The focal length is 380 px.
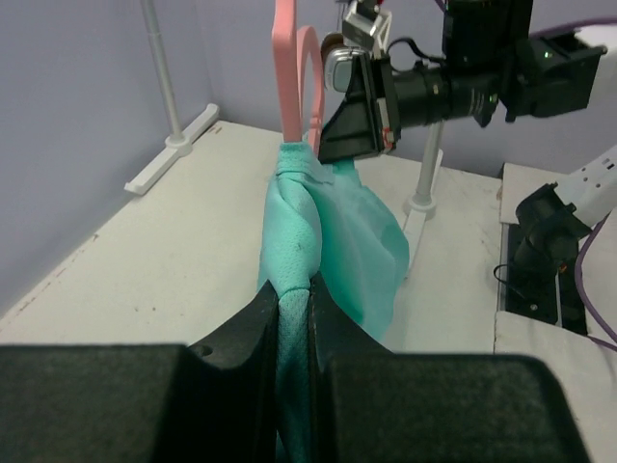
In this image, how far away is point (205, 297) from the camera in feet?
1.95

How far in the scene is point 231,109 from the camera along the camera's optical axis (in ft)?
3.31

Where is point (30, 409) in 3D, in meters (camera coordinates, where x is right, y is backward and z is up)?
(-0.028, -0.037, -0.017)

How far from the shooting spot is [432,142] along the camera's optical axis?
63.3 cm

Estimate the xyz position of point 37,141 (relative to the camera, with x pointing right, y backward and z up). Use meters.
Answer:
(-0.437, -0.585, 0.147)

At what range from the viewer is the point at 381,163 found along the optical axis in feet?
2.77

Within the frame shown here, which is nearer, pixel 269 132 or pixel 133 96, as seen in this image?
pixel 133 96

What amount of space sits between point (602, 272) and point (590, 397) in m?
0.24

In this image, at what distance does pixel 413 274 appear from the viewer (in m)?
0.62

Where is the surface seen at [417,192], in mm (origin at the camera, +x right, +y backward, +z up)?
(195, -709, 79)

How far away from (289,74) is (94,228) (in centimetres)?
69.5

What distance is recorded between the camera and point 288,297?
4.47 inches

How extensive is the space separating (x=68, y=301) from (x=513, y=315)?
0.69 metres

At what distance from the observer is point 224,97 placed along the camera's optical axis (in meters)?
0.99

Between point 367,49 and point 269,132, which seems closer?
point 367,49

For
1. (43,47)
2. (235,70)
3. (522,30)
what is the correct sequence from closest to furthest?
(522,30), (43,47), (235,70)

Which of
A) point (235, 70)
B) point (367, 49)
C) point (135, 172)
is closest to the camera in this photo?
point (367, 49)

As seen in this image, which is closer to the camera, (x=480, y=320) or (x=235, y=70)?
(x=480, y=320)

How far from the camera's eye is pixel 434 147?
2.087ft

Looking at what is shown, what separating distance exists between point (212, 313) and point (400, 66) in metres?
0.61

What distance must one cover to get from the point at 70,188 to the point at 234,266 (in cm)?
32.9

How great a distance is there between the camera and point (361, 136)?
0.39 meters

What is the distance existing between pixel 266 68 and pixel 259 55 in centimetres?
3.1
